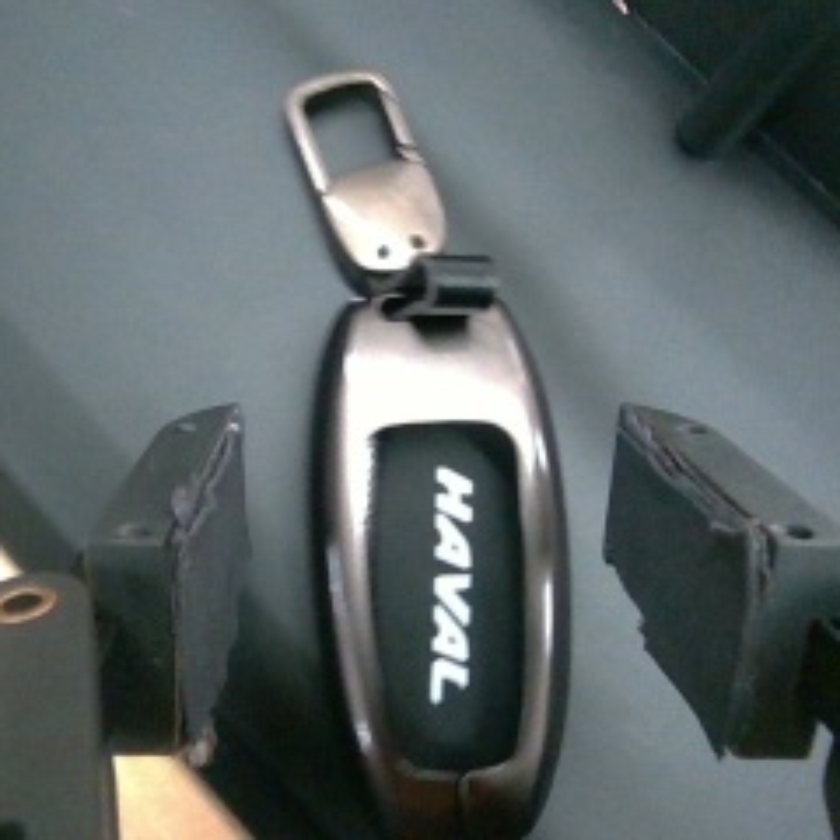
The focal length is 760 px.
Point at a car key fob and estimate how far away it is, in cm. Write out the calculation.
Pixel: (439, 495)
Endpoints: (322, 536), (560, 521)
Apparent span = √((560 − 322)² + (536 − 521)²) = 238 px
Actual span ≈ 3.3 cm
Distance = focal length × actual span ÷ apparent span = 760 × 3.3 ÷ 238 = 10.5 cm
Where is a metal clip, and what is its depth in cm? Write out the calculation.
Pixel: (383, 204)
Endpoints: (315, 192), (415, 149)
Apparent span = √((415 − 315)² + (192 − 149)²) = 109 px
Actual span ≈ 2.1 cm
Distance = focal length × actual span ÷ apparent span = 760 × 2.1 ÷ 109 = 14.6 cm
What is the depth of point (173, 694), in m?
0.07
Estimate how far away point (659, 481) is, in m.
0.08
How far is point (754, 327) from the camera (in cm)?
14.4
